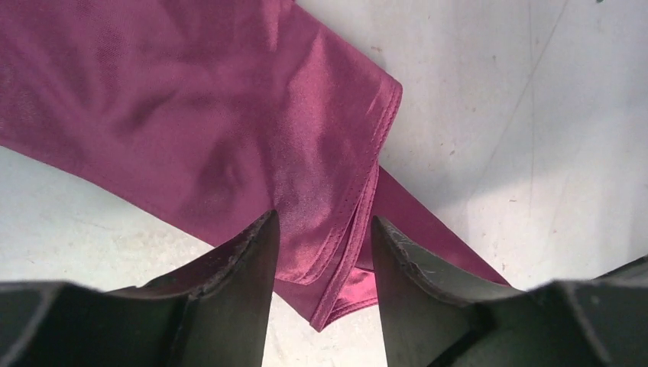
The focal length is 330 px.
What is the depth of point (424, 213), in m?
0.212
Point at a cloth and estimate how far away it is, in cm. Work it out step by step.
Location: (203, 103)
Edges: (197, 236), (321, 24)
Size in the image = sqrt((321 - 197)**2 + (236 - 24)**2) = 246 px
Physical size ~ 13.5 cm
Distance from the camera = focal length * physical size / size in the image = 330 * 13.5 / 246 = 18.1 cm
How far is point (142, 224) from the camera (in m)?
0.176
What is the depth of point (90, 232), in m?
0.169
